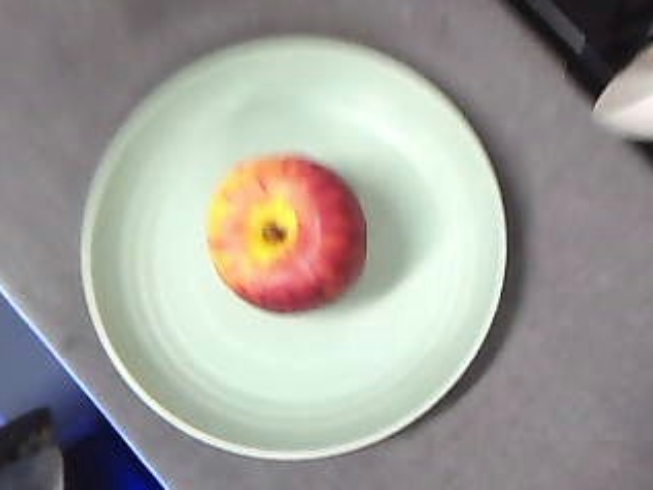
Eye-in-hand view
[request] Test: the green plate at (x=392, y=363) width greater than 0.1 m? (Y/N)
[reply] Y
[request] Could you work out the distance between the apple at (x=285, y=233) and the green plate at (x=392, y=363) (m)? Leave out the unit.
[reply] 0.087
